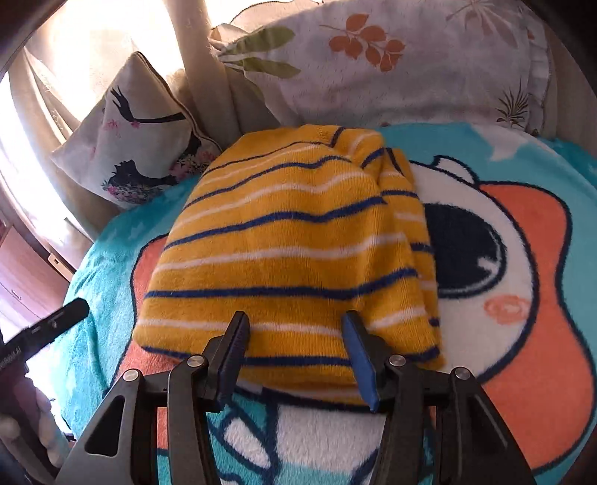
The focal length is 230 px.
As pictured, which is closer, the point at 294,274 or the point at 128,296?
the point at 294,274

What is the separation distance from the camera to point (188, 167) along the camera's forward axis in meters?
0.357

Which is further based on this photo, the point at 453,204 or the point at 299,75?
the point at 299,75

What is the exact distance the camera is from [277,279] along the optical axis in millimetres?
113

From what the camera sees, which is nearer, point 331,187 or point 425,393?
point 425,393

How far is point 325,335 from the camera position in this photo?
3.86 inches

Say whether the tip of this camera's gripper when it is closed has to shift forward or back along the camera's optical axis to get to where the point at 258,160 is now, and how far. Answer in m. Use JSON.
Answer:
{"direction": "forward", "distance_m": 0.051}

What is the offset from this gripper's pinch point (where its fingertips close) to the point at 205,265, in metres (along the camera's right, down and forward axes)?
(-0.057, -0.031, 0.007)

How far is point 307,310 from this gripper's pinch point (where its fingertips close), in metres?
0.027

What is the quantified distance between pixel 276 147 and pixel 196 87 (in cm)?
23.9

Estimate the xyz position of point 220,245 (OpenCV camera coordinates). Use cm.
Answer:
(-4.7, -0.7, 13.8)

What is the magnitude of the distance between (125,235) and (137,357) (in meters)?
0.310

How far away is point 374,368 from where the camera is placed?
0.068 metres

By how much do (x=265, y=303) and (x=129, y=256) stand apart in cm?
32.4

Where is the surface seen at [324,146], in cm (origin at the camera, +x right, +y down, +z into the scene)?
(2.1, -7.9, 15.1)

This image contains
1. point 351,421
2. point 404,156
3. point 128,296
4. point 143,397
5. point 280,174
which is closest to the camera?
point 143,397

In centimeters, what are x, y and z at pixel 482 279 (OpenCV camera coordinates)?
(12.5, 1.6, 11.5)

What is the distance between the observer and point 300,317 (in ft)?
0.342

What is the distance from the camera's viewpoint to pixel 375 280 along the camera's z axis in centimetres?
9.8

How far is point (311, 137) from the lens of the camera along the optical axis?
0.574ft

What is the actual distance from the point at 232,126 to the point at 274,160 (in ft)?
0.860

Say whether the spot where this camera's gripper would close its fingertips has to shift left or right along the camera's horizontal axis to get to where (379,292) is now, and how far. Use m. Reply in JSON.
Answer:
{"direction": "right", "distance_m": 0.036}

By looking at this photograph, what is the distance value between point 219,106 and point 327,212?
1.080 ft

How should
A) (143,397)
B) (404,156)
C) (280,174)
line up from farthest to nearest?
(404,156), (280,174), (143,397)

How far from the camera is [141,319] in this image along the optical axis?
13.7 cm

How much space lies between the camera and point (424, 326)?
79 mm

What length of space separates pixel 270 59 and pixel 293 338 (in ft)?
0.965
